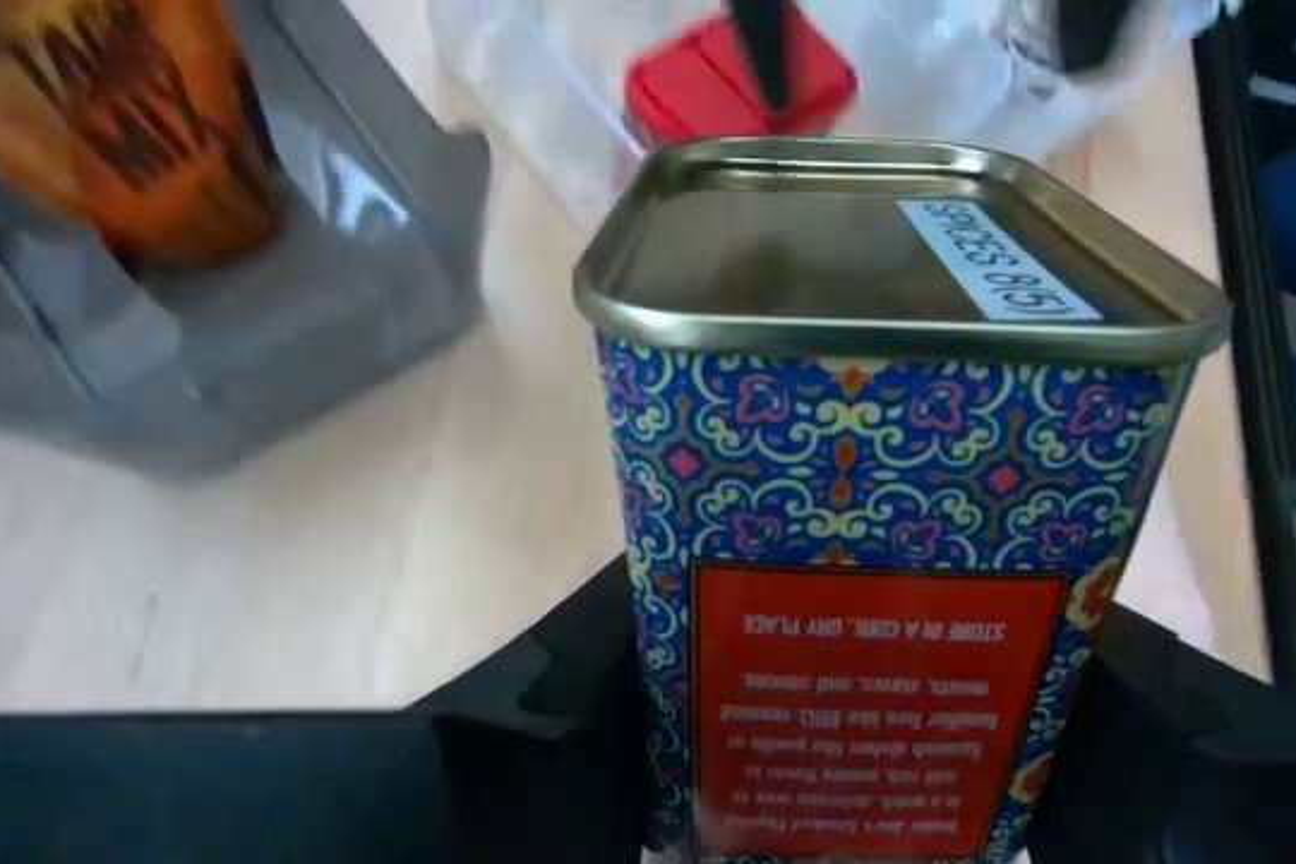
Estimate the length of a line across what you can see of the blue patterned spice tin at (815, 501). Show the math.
Real size ≈ 4.0 cm
Opposite edges: (622, 501), (1145, 501)
Apparent size = 1145 - 622 = 523 px
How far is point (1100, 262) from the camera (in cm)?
6.8
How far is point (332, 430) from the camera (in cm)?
25.7
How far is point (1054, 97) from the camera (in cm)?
33.7
